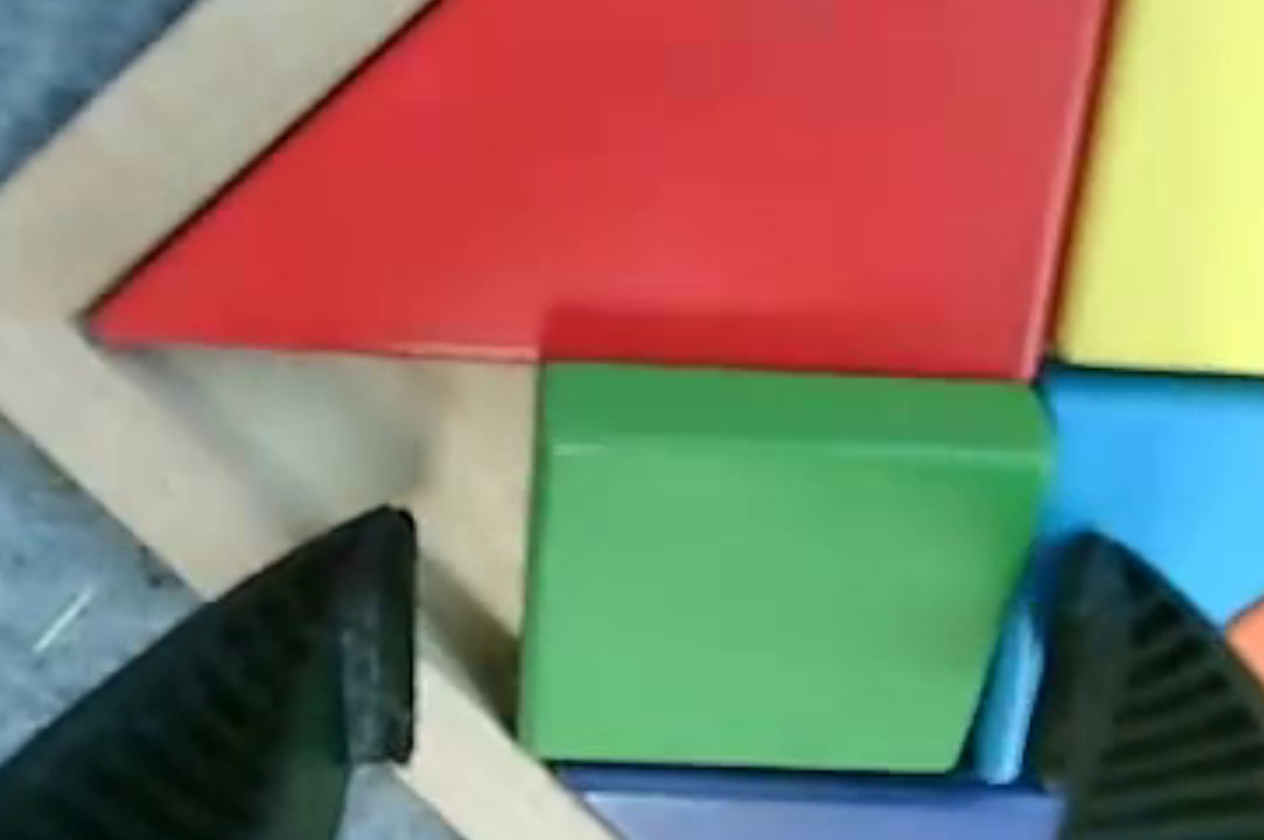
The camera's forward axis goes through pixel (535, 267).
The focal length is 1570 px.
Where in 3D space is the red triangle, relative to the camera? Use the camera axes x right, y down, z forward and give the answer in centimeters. [1.4, -1.1, 10.5]
